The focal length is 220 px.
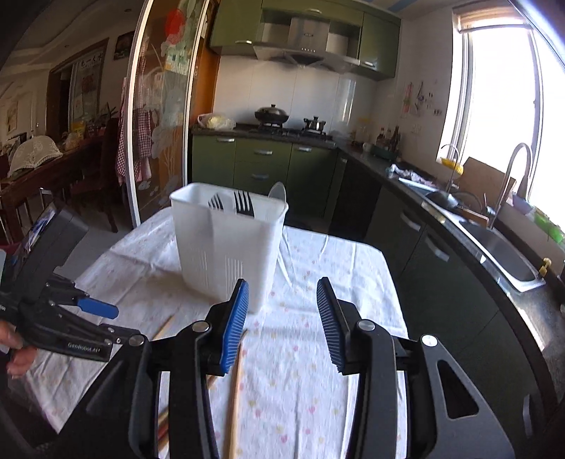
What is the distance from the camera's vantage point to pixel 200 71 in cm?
143.6

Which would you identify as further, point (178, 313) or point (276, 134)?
point (276, 134)

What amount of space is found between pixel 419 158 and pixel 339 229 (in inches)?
34.03

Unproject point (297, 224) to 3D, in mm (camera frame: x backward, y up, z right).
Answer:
(-2033, 87, 156)

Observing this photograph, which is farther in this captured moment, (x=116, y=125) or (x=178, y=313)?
(x=116, y=125)

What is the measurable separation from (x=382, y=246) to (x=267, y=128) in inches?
59.73

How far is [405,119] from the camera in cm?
147.4

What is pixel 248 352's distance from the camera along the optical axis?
24.6 cm

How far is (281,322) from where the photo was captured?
29.3cm

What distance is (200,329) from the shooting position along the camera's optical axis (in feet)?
0.235

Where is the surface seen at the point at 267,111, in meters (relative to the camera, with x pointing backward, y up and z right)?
(-1.695, 1.064, -0.116)

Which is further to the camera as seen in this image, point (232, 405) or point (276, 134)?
point (276, 134)

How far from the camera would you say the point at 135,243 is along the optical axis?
39.1cm

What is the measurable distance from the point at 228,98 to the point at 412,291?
2304 millimetres

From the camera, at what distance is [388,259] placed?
0.849 m

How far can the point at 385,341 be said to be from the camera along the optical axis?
0.065 m

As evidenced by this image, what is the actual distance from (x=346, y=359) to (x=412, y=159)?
1.836 metres

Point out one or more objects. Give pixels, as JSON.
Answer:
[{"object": "spoon", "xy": [277, 194]}]
